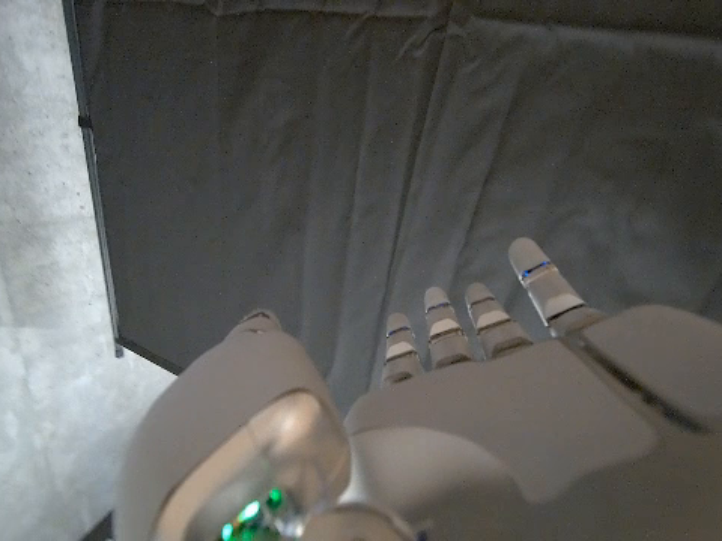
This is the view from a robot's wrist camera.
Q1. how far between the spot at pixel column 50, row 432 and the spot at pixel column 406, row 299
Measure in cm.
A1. 110 cm

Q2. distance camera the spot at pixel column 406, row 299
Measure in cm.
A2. 57 cm

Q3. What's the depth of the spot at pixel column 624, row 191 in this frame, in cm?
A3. 44 cm

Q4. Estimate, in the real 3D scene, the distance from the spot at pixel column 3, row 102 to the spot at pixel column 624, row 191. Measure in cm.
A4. 112 cm

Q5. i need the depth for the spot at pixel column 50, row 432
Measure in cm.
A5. 92 cm

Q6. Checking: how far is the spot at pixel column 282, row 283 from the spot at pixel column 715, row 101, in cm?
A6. 65 cm

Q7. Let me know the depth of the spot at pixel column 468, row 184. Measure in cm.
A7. 50 cm

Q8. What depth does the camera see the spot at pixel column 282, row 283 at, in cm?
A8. 66 cm

